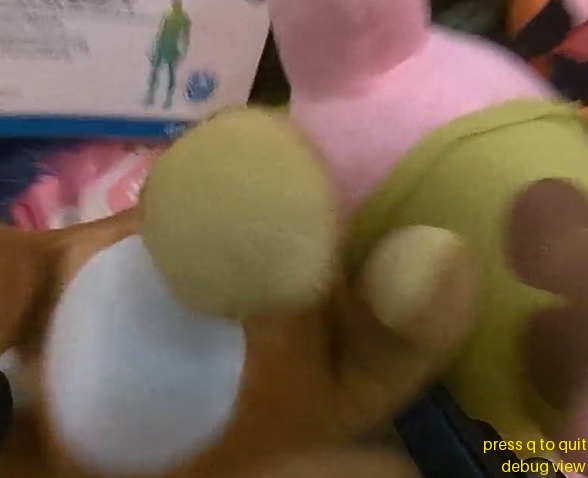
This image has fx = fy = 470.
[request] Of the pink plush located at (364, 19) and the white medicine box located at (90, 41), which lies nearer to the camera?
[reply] The pink plush is the nearer one.
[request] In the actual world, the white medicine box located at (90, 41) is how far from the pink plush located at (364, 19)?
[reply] They're about 9.1 centimetres apart.
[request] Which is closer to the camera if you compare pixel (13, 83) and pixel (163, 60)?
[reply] Pixel (13, 83) is in front.
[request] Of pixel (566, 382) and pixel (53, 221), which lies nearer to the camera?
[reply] I'd say pixel (566, 382).
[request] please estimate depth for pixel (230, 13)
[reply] 15.3 centimetres or so.
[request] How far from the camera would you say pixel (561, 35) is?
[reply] Roughly 12.9 centimetres.
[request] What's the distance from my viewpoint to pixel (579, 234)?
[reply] Looks like 8.7 centimetres.
